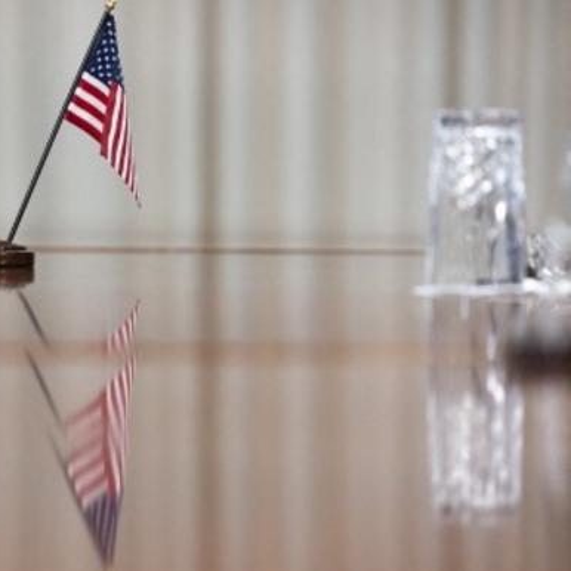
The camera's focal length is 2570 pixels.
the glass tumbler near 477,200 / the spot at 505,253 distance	0.04 metres
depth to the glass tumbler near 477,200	1.86 metres
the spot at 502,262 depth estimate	1.86 metres
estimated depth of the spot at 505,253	1.85 metres
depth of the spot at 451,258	1.87 metres
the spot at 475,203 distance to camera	1.86 metres
